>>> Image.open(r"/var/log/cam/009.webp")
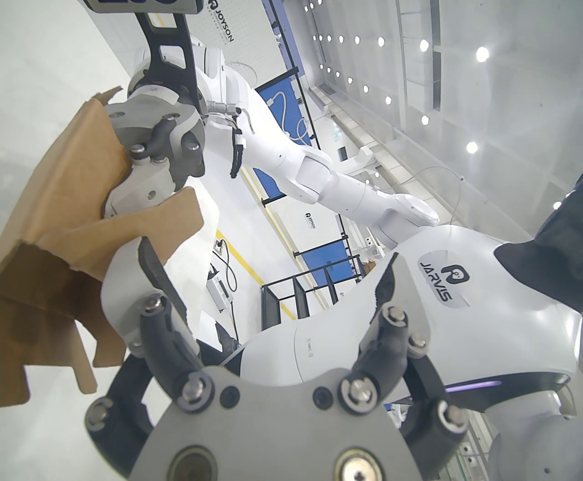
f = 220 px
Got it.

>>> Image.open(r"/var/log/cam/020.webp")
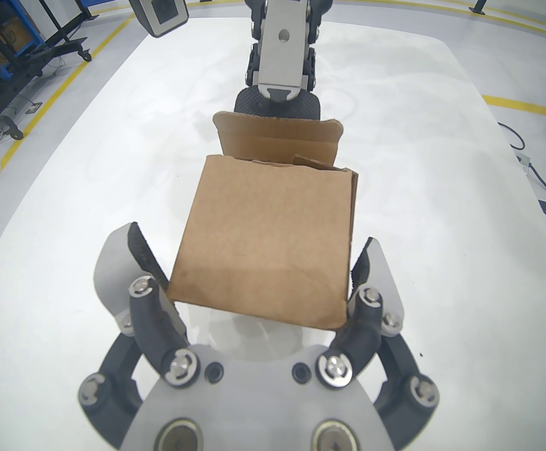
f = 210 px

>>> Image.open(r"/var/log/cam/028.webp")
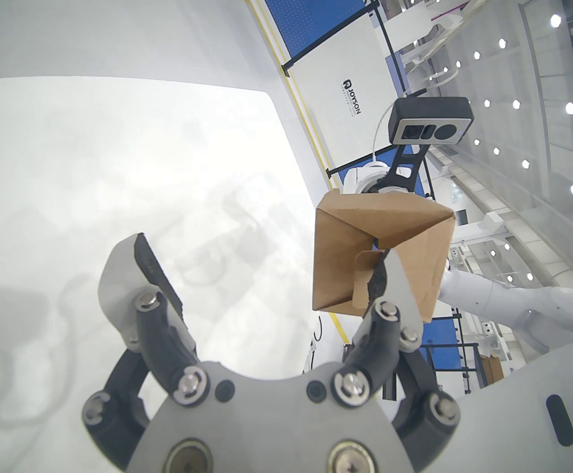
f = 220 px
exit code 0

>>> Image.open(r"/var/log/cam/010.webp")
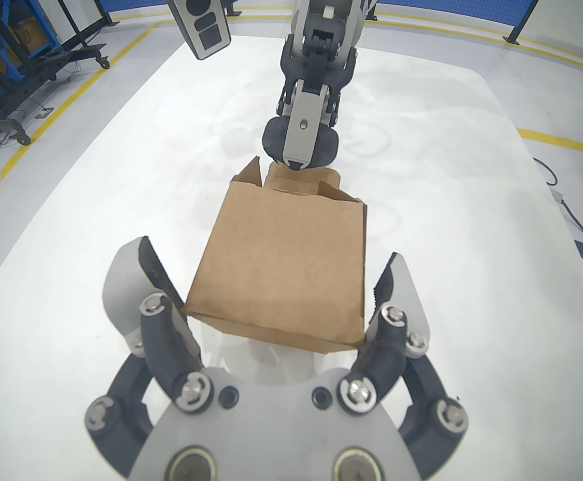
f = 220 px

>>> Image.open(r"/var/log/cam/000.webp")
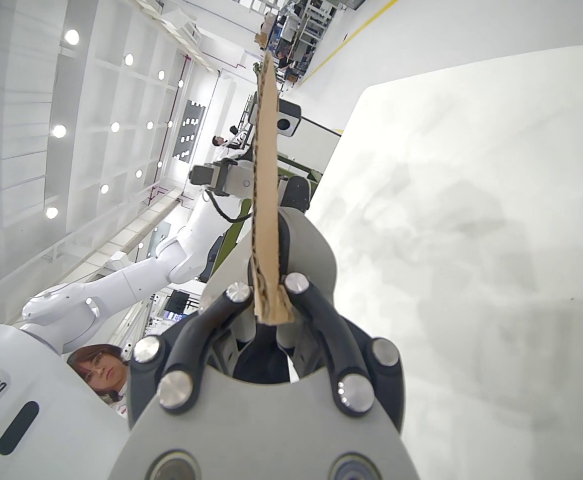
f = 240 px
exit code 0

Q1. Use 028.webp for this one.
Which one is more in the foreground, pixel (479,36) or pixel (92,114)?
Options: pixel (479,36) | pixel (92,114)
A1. pixel (92,114)

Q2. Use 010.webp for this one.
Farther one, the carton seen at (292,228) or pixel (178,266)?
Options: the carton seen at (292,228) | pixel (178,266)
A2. pixel (178,266)

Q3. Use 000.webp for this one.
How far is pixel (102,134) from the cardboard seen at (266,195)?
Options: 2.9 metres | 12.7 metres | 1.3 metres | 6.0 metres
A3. 6.0 metres

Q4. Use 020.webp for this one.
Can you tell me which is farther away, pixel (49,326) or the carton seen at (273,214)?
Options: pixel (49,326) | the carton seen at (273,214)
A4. pixel (49,326)

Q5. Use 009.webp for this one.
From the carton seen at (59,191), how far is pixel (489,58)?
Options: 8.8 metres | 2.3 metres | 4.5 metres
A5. 4.5 metres

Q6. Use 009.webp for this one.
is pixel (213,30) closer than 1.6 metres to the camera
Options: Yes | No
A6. No

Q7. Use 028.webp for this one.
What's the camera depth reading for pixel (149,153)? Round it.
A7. 0.3 metres

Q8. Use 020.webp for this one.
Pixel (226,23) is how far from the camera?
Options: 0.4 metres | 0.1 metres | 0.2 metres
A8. 0.4 metres

